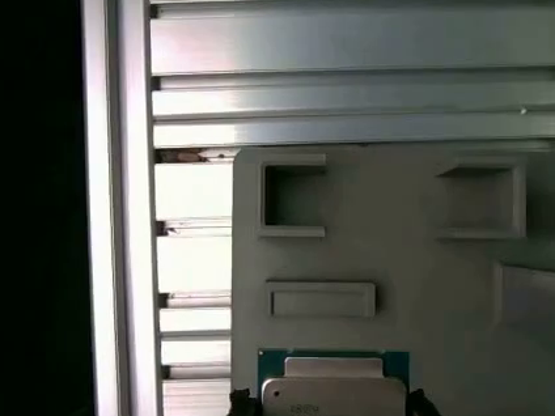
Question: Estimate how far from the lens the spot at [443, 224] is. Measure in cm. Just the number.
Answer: 27.5

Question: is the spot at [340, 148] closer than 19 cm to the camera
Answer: Nope.

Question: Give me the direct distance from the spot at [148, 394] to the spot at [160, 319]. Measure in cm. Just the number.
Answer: 4.2

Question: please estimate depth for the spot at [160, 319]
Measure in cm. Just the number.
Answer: 28.6

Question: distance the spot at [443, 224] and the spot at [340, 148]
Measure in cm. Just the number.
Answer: 6.8

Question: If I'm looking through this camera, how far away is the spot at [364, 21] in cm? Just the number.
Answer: 28.8

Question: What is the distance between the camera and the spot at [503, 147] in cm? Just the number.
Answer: 28.3

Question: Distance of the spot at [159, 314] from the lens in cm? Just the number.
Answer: 28.6

